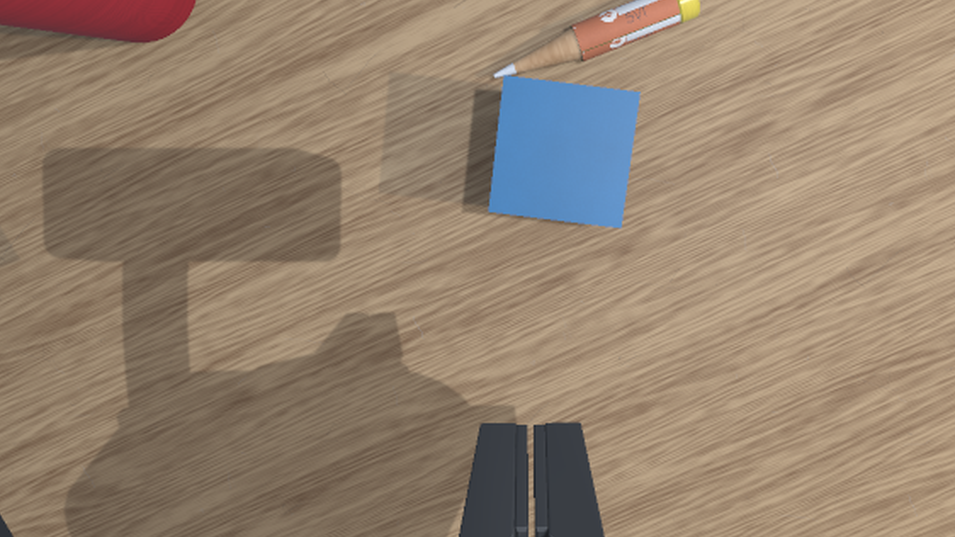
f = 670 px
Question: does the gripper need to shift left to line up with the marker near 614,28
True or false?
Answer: false

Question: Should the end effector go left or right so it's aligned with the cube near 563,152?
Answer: right

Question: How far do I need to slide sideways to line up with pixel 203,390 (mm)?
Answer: left: 152 millimetres

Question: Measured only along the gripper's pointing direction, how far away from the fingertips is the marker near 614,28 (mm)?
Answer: around 207 millimetres

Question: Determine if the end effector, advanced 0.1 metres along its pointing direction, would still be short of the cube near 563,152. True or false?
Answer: true

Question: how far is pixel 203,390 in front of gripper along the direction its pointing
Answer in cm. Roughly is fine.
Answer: around 17 centimetres

